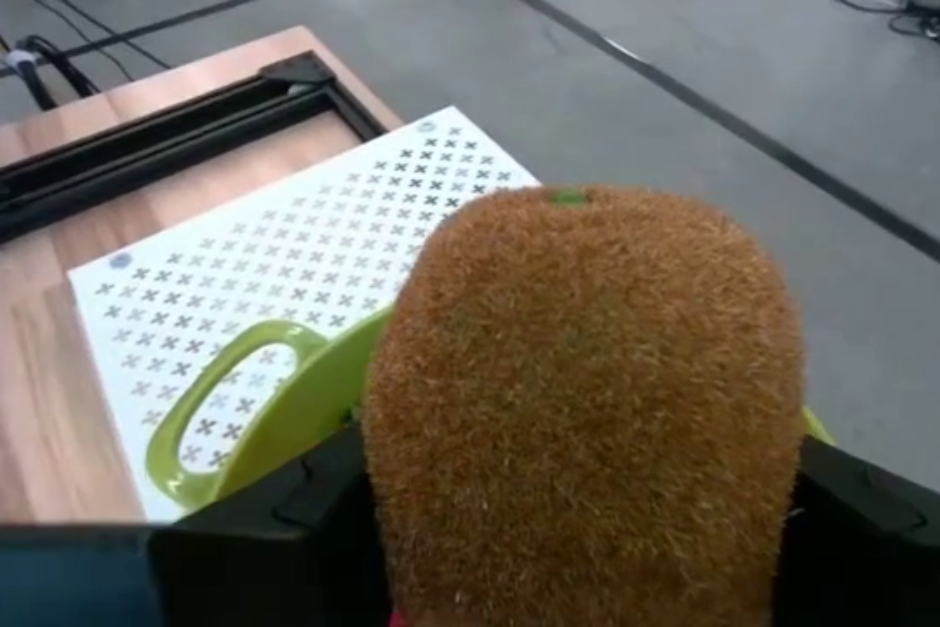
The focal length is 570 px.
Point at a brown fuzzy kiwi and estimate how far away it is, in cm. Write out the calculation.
Location: (587, 392)
Edges: (362, 406), (801, 406)
Apparent span = 801 - 362 = 439 px
Real span ≈ 5.2 cm
Distance from the camera = focal length × real span / apparent span = 570 × 5.2 / 439 = 6.8 cm
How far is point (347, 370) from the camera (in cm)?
15.5
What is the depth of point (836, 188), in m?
1.687
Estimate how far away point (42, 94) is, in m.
1.035
